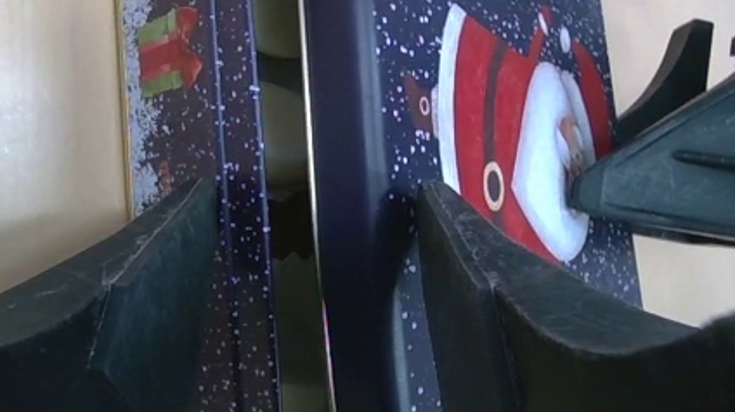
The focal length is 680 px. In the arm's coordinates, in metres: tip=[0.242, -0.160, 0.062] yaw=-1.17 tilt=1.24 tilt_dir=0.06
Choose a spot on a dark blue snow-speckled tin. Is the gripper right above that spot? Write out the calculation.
Dark blue snow-speckled tin: pixel (453, 44)
Where the gripper would land: (318, 195)
Offset right in the image ≈ 0.034 m
Offset up in the image ≈ 0.040 m
Image right, in the arm's axes = (cos(yaw), sin(yaw)) = (cos(-1.17), sin(-1.17)) = (0.390, -0.921)
Image up, in the arm's axes = (-sin(yaw), cos(yaw)) = (0.921, 0.390)
Move = offset right · image right + offset up · image up = 0.034 · (0.390, -0.921) + 0.040 · (0.921, 0.390) = (0.050, -0.016) m
Goal = tip + move = (0.242, -0.160) + (0.050, -0.016) = (0.292, -0.176) m
Length of the move = √(0.050² + (-0.016)²) = 0.052 m
Lined up (within 0.02 m)? 0.052 ≥ 0.02, so no
